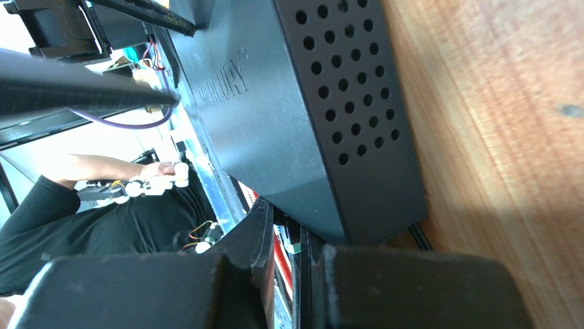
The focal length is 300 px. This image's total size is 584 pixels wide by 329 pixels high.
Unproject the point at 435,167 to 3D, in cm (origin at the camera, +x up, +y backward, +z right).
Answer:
(-0.1, -7.1, 3.6)

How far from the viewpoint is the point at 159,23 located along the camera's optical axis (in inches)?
3.91

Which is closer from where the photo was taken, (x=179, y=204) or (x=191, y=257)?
(x=191, y=257)

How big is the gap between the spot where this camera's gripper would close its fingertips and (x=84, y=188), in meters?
0.984

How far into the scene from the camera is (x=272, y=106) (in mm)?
75

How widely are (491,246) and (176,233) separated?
3.287 ft

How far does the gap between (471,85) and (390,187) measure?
2.8cm

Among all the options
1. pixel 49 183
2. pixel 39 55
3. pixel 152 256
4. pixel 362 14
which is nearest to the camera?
pixel 152 256

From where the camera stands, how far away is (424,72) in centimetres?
6.3

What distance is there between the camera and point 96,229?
3.040ft

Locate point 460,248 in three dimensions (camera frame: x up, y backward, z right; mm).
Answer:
(-21, -73, 43)

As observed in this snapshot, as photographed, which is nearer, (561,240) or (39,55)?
(561,240)

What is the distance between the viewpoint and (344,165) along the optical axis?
0.212ft

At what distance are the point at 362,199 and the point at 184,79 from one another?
1.250 feet

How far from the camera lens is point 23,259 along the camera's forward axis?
2.772 feet

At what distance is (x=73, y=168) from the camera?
0.866 m

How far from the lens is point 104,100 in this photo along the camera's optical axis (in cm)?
9.5

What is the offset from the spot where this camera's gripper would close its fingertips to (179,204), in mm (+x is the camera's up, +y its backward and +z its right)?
(-122, -852, -370)

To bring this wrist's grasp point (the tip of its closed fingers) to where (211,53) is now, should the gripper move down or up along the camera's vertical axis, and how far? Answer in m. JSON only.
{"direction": "up", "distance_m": 0.058}

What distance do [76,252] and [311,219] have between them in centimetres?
106.0

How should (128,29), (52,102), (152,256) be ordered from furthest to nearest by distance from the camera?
(128,29) → (52,102) → (152,256)

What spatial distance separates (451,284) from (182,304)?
0.093 feet

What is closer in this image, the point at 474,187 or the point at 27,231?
the point at 474,187

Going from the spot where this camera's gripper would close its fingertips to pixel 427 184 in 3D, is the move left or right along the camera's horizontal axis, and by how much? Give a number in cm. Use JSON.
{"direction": "right", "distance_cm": 3.6}

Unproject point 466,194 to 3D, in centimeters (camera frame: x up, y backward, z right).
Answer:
(-0.7, -6.6, 4.0)

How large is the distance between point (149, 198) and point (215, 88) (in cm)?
98.1

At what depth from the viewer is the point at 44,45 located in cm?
33.2
